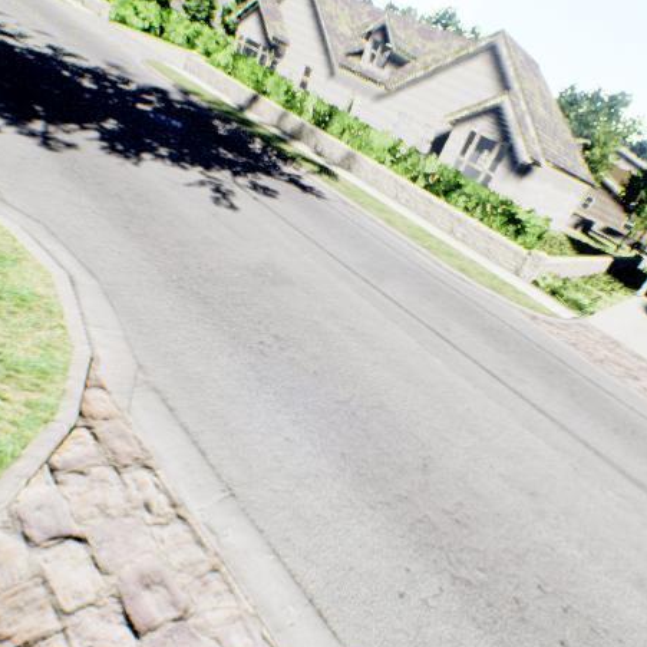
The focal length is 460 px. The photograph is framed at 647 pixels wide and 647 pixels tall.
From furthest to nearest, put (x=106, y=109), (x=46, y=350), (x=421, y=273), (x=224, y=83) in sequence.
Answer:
(x=224, y=83) > (x=106, y=109) > (x=421, y=273) > (x=46, y=350)

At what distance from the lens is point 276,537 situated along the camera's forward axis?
3.46 m

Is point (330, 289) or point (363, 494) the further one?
point (330, 289)

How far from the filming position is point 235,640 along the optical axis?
2.77 meters

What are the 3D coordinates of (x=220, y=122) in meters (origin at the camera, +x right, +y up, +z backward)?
(-3.59, 7.05, -16.13)

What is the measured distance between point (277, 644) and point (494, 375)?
5548mm

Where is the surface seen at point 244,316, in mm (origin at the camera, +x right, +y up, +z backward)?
(-1002, 97, -5928)

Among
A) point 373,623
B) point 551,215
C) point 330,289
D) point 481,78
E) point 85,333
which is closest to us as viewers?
point 373,623

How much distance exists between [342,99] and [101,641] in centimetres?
3164

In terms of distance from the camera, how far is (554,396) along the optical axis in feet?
24.8

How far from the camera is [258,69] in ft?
67.1

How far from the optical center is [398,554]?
3738 mm

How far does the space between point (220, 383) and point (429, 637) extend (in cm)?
280

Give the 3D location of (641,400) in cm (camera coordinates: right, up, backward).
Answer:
(639, -154, -899)

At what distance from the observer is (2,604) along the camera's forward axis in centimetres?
250

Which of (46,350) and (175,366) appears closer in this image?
(46,350)

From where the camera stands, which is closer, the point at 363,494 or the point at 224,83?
the point at 363,494

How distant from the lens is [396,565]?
3.64 meters

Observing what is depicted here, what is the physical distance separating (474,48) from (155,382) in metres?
25.7

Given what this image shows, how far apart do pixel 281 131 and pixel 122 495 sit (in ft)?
60.4

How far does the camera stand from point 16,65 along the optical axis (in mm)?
11799

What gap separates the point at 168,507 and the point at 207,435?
0.79 m

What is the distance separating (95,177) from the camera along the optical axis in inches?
307
